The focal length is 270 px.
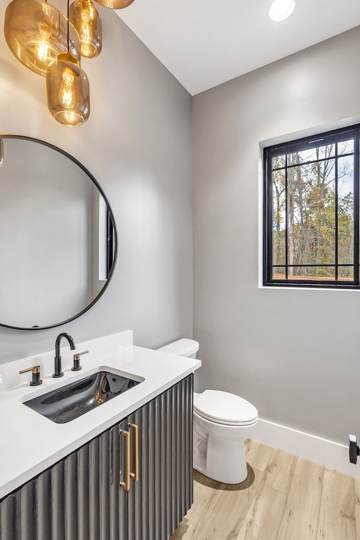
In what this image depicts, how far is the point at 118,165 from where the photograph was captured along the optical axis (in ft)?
5.58

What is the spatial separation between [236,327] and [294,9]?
6.92 feet

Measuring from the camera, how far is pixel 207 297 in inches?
92.9

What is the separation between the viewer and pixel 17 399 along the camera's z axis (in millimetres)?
1035

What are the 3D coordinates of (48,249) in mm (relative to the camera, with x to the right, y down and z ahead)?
(-626, -95, 1308)

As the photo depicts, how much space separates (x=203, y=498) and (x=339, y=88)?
2.69 metres

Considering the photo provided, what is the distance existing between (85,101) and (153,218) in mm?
878

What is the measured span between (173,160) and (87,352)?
1570mm

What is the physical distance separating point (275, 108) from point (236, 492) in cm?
258

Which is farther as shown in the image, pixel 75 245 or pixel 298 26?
pixel 298 26

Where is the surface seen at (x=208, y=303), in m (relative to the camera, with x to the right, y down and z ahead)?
(0.25, 0.29, 2.35)

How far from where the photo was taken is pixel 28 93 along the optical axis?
124cm

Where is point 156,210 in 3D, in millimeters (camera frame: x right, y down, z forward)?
(-168, -434, 2002)

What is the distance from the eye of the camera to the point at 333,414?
1813 millimetres

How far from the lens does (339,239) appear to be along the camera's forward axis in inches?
74.6

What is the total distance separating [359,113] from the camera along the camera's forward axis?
68.3 inches

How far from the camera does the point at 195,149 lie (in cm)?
242

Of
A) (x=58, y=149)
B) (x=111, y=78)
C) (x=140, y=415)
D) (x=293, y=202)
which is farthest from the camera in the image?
(x=293, y=202)

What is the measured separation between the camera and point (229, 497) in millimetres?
1564

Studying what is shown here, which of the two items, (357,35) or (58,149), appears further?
(357,35)

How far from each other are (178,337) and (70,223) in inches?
50.9

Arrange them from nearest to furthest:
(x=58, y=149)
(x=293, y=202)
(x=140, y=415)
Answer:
(x=140, y=415), (x=58, y=149), (x=293, y=202)
